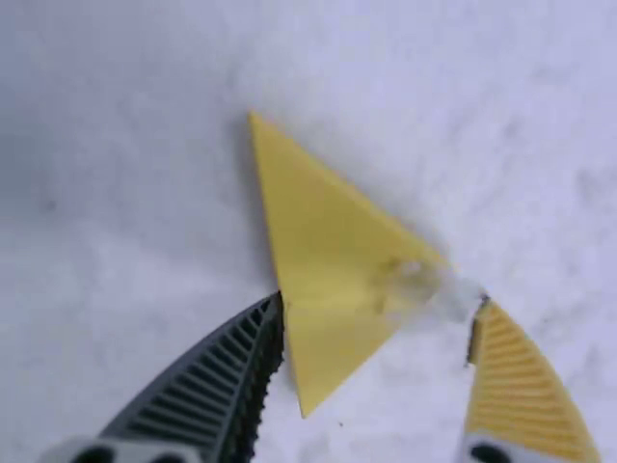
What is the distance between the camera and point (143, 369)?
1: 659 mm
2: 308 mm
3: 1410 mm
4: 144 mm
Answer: 4
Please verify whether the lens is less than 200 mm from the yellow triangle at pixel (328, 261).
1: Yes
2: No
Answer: 1
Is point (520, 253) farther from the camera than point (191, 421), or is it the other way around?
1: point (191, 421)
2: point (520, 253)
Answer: 2
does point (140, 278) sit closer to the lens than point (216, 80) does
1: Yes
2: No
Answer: 2
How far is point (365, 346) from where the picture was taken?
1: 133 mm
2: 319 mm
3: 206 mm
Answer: 1
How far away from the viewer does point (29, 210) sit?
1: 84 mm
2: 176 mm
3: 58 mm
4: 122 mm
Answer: 4
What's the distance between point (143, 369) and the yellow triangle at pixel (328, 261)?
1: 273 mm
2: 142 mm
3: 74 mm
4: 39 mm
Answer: 3
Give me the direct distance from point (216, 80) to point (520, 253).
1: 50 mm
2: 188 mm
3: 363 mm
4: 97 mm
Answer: 4
